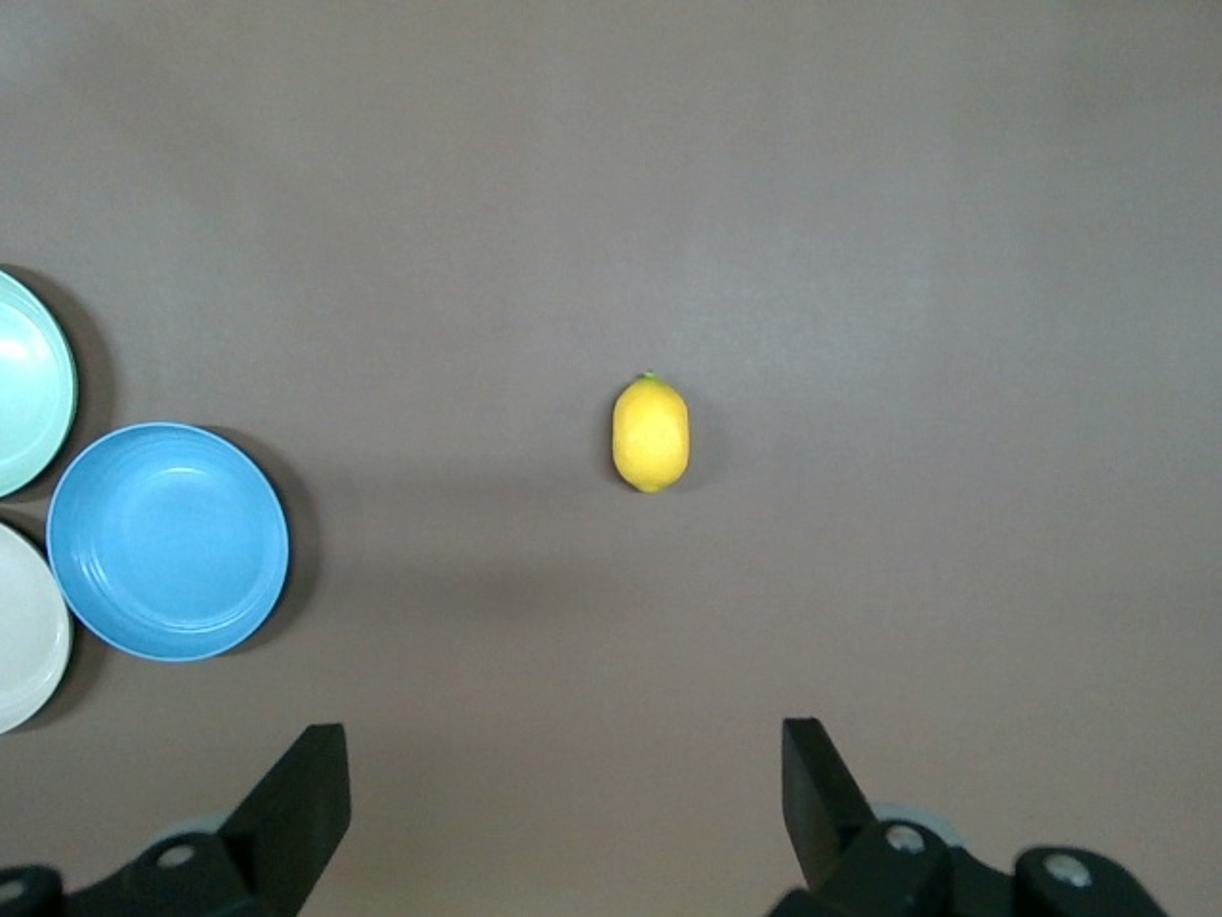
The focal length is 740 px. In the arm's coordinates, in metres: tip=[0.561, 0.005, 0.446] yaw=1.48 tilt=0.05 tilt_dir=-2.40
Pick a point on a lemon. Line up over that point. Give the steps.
Lemon: at (652, 444)
Where the gripper would land: (616, 486)
Gap right in the image ~ 0.029 m
Gap up in the image ~ 0.039 m
Image right, in the arm's axes = (cos(yaw), sin(yaw)) = (cos(1.48), sin(1.48)) = (0.091, 0.996)
Image up, in the arm's axes = (-sin(yaw), cos(yaw)) = (-0.996, 0.091)
Move = gap right * image right + gap up * image up = 0.029 * (0.091, 0.996) + 0.039 * (-0.996, 0.091) = (-0.036, 0.032) m
Target = tip + move = (0.561, 0.005) + (-0.036, 0.032) = (0.525, 0.037) m
Distance to move = sqrt((-0.036)**2 + 0.032**2) = 0.048 m
Lined up to begin with (within 0.02 m)? 0.048 >= 0.02, so no
